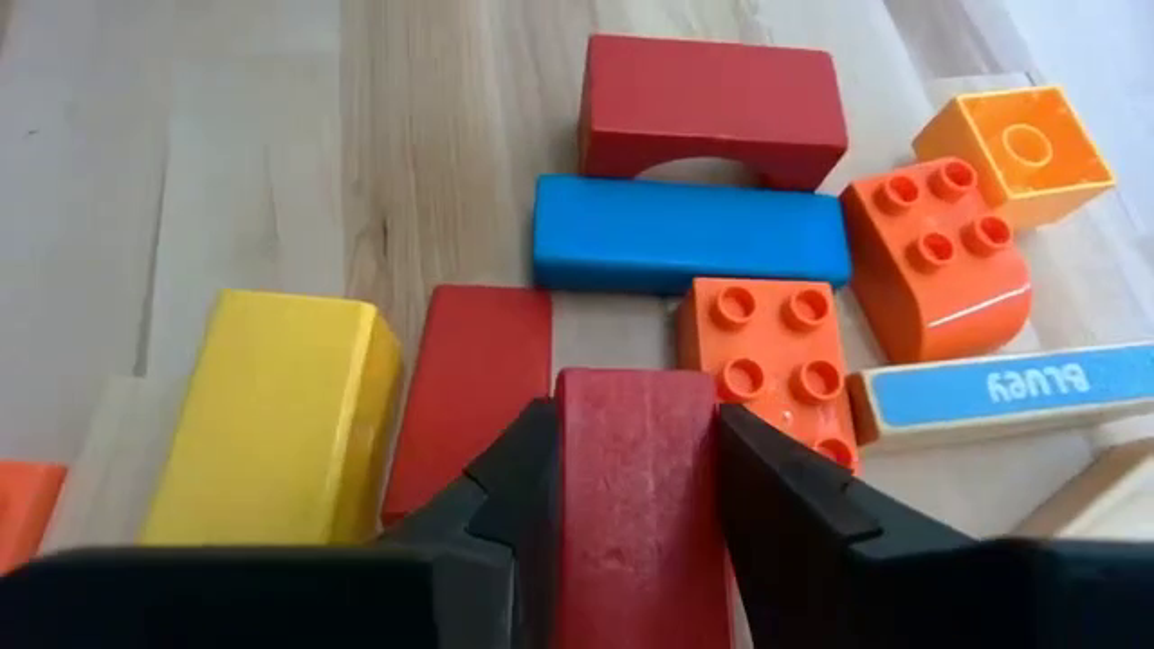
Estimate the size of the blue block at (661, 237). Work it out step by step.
Real span: about 7.0 cm
Edge pixels: (535, 231), (846, 247)
Span in pixels = sqrt((846 - 535)^2 + (247 - 231)^2) = 311 px
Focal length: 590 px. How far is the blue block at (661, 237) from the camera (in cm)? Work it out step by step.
Depth = focal length * real span / span in pixels = 590 * 7.0 / 311 = 13.3 cm
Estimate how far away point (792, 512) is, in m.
0.07
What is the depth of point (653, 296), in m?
0.13
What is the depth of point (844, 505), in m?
0.07
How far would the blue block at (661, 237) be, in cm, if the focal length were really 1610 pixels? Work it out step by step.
Depth = focal length * real span / span in pixels = 1610 * 7.0 / 311 = 36.2 cm
